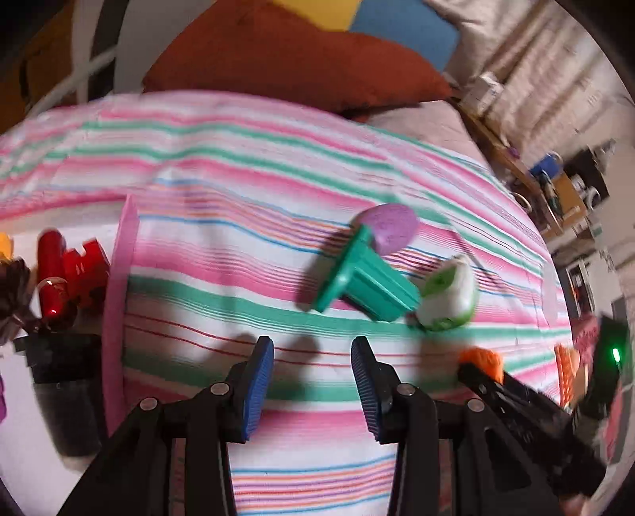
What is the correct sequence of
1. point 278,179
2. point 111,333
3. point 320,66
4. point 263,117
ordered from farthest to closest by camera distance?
point 320,66 → point 263,117 → point 278,179 → point 111,333

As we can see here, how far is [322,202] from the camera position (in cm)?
19.5

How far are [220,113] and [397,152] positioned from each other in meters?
0.225

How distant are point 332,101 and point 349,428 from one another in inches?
16.07

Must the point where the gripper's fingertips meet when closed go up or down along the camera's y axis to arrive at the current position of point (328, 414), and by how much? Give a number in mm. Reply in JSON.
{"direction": "down", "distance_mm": 47}

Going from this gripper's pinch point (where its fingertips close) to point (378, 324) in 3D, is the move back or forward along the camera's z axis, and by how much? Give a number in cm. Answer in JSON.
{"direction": "forward", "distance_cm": 3.6}

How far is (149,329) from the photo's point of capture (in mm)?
113

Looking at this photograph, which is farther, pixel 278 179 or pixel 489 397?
pixel 278 179

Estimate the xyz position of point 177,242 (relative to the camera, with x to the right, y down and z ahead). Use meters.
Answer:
(-0.085, -0.022, 0.138)

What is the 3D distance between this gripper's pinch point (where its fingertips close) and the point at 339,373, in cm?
3.2

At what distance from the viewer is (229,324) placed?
13.0 centimetres

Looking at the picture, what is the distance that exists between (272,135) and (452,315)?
0.226 meters

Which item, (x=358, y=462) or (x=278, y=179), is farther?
(x=278, y=179)

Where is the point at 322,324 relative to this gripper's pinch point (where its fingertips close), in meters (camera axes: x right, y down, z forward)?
(0.006, -0.005, 0.021)

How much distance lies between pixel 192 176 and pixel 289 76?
250 mm

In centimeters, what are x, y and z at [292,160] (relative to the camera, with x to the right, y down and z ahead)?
(-1.8, -10.7, 20.5)

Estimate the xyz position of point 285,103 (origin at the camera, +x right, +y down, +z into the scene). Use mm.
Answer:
(-34, -226, 258)

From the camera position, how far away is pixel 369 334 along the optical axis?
0.161 m

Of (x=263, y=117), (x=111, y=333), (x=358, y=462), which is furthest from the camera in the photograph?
(x=263, y=117)

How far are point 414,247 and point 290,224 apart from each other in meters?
0.119

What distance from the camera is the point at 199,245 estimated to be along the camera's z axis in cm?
14.1

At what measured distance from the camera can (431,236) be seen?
229 millimetres

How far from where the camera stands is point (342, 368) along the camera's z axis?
14.4 cm

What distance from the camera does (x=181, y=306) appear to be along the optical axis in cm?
12.3

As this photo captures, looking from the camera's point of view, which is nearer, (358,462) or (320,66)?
(358,462)

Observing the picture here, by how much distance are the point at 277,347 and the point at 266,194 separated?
0.113 metres

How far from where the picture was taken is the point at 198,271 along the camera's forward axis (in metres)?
0.135
